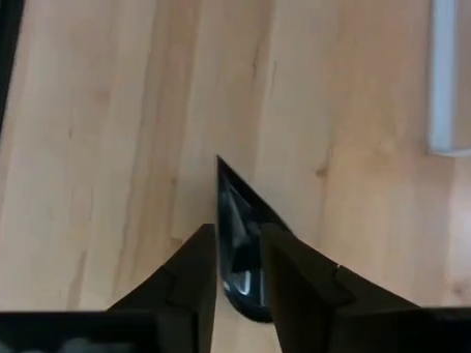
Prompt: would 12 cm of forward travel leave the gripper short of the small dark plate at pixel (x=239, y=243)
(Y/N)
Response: N

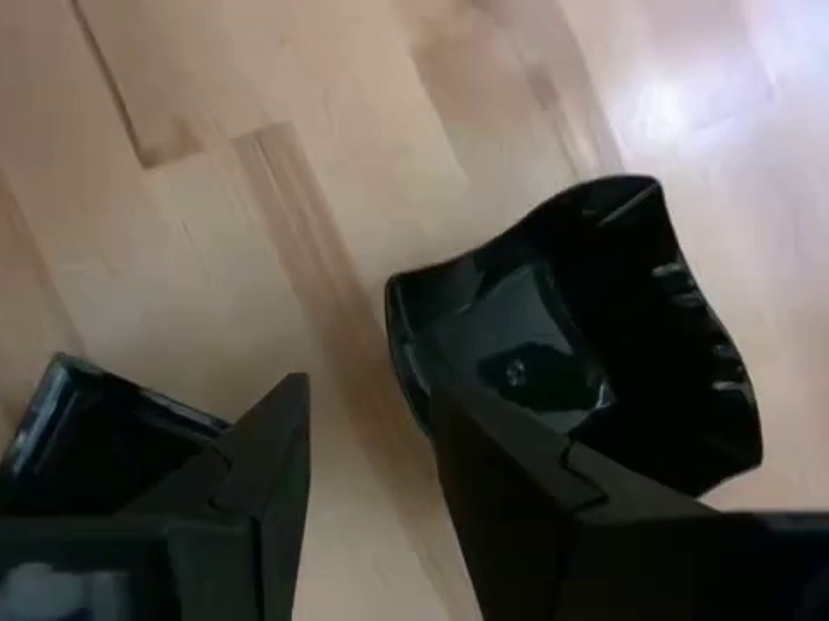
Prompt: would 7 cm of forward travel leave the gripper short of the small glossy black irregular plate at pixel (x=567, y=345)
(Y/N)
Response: N

